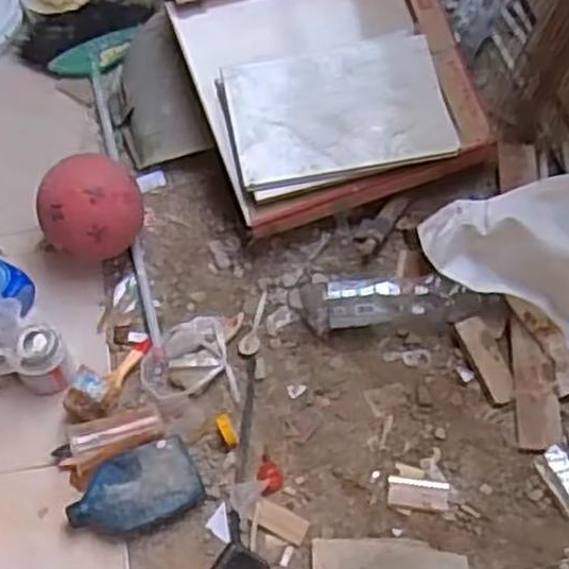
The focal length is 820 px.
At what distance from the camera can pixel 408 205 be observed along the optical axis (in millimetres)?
1492

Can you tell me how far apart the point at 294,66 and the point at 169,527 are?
32.13 inches

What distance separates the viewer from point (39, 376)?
1321 millimetres

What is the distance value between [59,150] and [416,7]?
2.357 feet

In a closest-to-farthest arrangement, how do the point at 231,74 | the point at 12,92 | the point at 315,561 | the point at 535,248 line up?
1. the point at 315,561
2. the point at 535,248
3. the point at 231,74
4. the point at 12,92

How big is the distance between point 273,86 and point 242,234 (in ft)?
0.86

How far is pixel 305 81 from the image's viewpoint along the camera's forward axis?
1.45 m

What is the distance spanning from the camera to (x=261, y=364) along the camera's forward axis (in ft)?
4.54

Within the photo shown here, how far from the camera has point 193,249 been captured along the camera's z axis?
149.5 cm

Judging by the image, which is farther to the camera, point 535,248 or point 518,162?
point 518,162

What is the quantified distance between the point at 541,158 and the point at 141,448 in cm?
90.3

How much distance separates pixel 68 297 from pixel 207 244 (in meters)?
0.27

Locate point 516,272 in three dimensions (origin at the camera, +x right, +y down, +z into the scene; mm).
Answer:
(379, -18, 1357)

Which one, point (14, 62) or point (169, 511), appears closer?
point (169, 511)

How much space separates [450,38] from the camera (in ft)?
5.00

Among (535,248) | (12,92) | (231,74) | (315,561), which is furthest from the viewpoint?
(12,92)

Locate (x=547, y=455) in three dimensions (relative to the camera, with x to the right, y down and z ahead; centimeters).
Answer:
(41.3, 27.1, 129.0)

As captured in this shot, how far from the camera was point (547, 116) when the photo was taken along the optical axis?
1.55 m

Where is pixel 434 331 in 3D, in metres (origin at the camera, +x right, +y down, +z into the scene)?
(0.254, 0.082, 1.397)

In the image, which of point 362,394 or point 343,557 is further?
point 362,394

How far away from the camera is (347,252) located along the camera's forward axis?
1481mm

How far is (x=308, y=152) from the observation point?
4.718ft

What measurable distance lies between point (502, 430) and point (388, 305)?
276 mm
